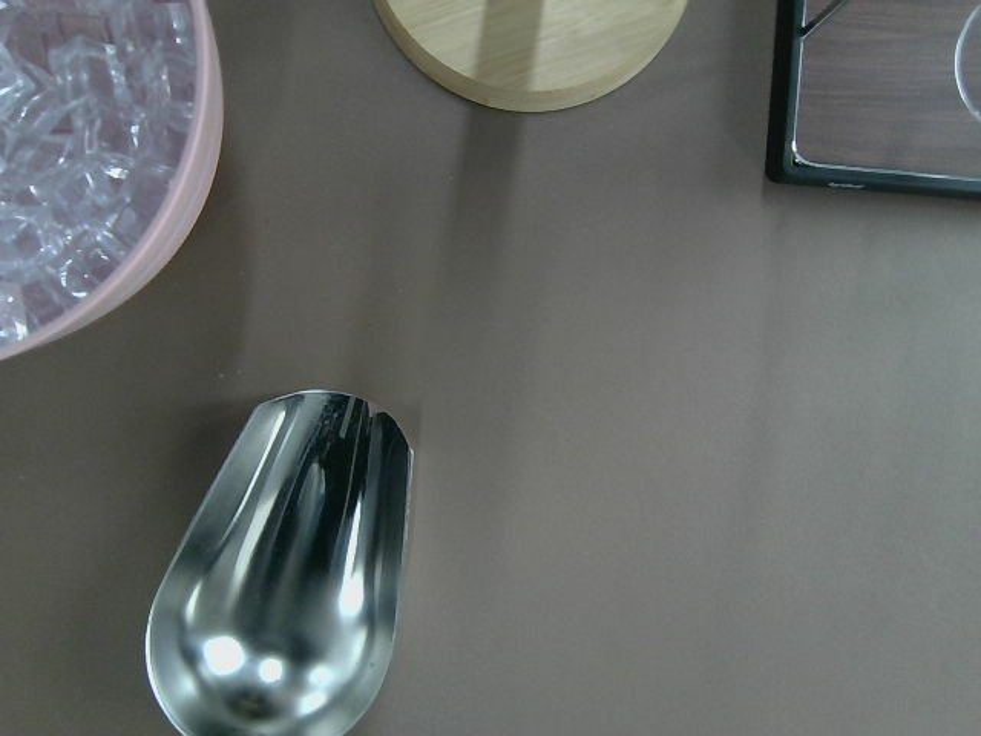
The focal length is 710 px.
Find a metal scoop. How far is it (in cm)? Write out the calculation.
Pixel: (270, 629)
Edges: (177, 553), (398, 581)
Apparent size = √((398 − 177)² + (581 − 553)²) = 223 px
Real size ≈ 9.1 cm
Distance from the camera = focal length × real size / apparent size = 710 × 9.1 / 223 = 29.0 cm
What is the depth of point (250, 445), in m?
0.300
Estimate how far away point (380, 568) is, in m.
0.304
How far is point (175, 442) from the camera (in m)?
0.318
